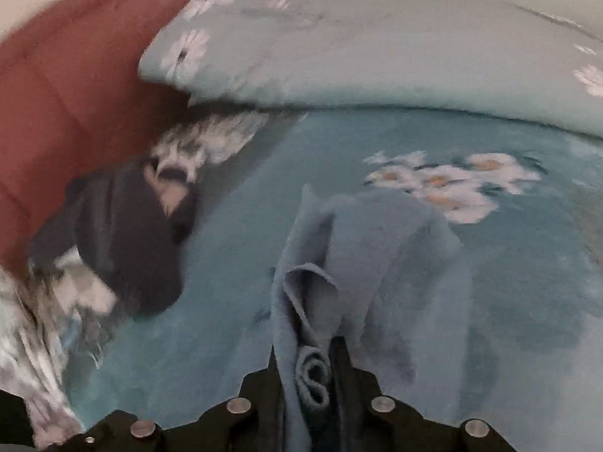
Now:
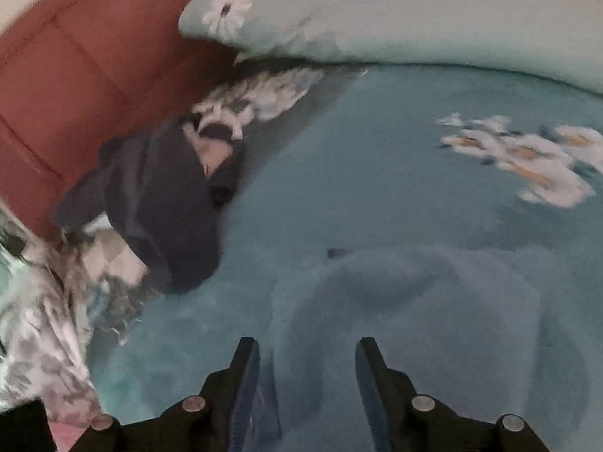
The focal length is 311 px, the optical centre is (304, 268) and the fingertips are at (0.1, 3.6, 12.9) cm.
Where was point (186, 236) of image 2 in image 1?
[151, 268]
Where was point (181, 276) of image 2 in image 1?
[148, 303]
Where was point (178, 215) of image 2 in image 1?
[144, 250]
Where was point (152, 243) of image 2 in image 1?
[121, 274]
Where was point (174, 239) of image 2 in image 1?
[141, 271]
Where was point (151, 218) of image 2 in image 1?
[120, 252]
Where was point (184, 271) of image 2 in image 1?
[151, 299]
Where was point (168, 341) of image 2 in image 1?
[140, 360]
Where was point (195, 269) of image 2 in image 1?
[161, 297]
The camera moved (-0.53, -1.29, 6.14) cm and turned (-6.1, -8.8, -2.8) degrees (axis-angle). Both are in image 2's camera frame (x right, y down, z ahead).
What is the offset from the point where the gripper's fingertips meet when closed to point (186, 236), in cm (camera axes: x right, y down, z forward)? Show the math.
In image 1: (151, 268)
Lens distortion: too large to triangulate
Estimated depth ~ 32.0 cm
Right of the camera ~ -12.9 cm
Down from the camera ~ -3.4 cm
From the fingertips = (right, down, depth) - fingertips = (-12.9, -3.4, 32.0) - (0.1, 3.6, 12.9) = (-13.0, -7.0, 19.1) cm
Between the fingers? no
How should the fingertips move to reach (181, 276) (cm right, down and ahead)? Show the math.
In image 1: (148, 303)
Lens distortion: too large to triangulate
Estimated depth ~ 31.9 cm
Right of the camera ~ -13.3 cm
Down from the camera ~ 0.9 cm
From the fingertips = (right, down, depth) - fingertips = (-13.3, 0.9, 31.9) - (0.1, 3.6, 12.9) = (-13.4, -2.7, 19.0) cm
Between the fingers? no
